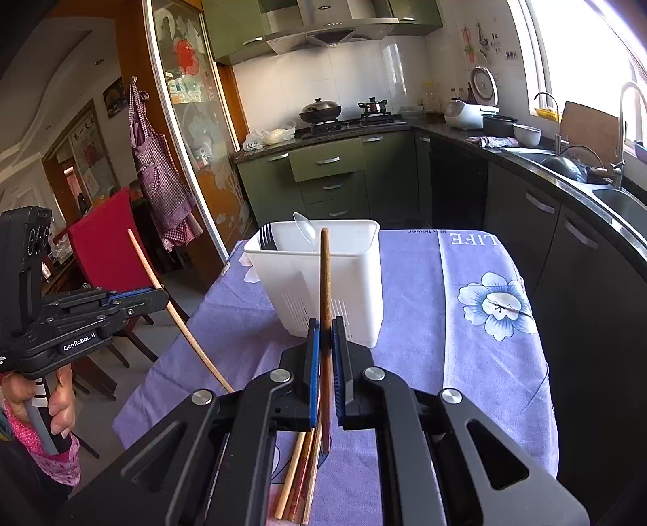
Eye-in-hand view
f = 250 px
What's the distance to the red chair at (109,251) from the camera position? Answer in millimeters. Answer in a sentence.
Seen from the camera, the red chair at (109,251) lies at a depth of 858 millimetres.
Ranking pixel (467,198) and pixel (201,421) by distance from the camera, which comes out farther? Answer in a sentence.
Of the two, pixel (467,198) and pixel (201,421), the farther is pixel (467,198).
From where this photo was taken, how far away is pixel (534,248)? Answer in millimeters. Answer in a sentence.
The distance from the camera to pixel (534,248) is 573 millimetres.
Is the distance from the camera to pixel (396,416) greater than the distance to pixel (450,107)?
no
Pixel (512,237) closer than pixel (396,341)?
no
